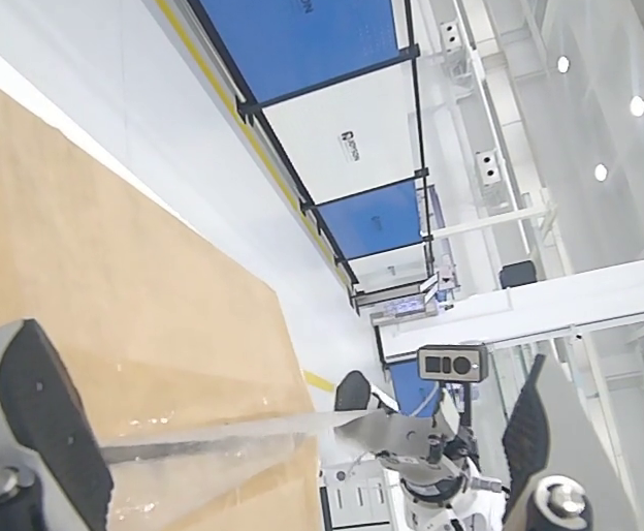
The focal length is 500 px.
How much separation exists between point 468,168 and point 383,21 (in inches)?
158.65

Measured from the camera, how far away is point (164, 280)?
0.224 meters

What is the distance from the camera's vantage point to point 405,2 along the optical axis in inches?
108.98

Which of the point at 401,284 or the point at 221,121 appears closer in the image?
the point at 221,121

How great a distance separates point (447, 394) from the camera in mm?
488

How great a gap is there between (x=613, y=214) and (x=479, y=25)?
2.951 m

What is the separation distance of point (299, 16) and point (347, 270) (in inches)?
125.55

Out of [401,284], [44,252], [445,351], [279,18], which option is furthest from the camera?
[401,284]

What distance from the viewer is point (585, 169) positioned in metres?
6.238

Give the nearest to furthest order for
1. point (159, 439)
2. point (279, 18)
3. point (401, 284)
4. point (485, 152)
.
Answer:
point (159, 439), point (279, 18), point (401, 284), point (485, 152)

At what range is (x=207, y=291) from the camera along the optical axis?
27.1cm

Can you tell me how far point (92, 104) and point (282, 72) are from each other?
166.1 cm

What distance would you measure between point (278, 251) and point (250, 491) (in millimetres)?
3137

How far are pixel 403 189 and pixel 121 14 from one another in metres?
2.746

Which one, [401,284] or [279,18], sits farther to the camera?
[401,284]

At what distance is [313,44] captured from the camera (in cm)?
293.3

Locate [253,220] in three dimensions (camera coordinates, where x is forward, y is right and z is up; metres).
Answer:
(3.006, -0.408, 0.265)

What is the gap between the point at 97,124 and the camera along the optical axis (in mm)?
1638

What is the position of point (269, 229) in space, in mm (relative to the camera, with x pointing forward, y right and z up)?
(3294, -339, 229)

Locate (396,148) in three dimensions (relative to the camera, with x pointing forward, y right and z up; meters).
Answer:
(3.855, 0.552, 0.857)

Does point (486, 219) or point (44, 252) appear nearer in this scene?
point (44, 252)

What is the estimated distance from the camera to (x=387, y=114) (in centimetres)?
351.2

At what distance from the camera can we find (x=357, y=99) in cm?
335.7
